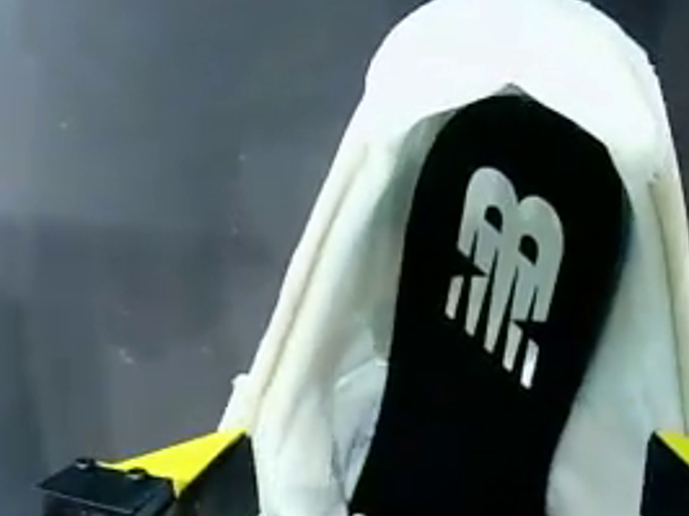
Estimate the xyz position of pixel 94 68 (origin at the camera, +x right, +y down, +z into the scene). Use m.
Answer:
(-0.136, -0.095, 0.257)

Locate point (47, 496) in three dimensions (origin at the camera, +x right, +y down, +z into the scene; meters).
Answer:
(-0.047, 0.036, 0.069)

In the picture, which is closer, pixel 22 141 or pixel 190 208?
pixel 190 208

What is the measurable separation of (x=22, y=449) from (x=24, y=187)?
0.174 meters

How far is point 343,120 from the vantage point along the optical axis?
8.22 inches

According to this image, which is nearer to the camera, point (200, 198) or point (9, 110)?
point (200, 198)

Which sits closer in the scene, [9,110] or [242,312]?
[242,312]

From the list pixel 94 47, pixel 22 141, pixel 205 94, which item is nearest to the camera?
pixel 205 94

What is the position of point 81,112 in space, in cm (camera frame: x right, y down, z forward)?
(-14.3, -7.3, 26.2)

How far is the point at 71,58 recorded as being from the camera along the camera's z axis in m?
0.264

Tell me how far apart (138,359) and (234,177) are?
4.15 inches

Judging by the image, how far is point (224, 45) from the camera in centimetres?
22.6

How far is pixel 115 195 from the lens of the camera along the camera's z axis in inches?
10.05

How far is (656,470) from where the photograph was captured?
0.290 ft

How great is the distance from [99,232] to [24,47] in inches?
5.41

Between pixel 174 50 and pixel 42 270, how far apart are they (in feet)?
0.479

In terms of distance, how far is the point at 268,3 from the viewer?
21.7 cm

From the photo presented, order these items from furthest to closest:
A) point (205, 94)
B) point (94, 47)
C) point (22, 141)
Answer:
point (22, 141), point (94, 47), point (205, 94)

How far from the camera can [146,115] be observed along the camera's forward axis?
0.802ft

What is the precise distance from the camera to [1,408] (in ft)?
1.042

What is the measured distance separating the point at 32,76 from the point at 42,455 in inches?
9.09

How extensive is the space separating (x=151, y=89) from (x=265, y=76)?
0.064 metres

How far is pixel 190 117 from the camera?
0.235m
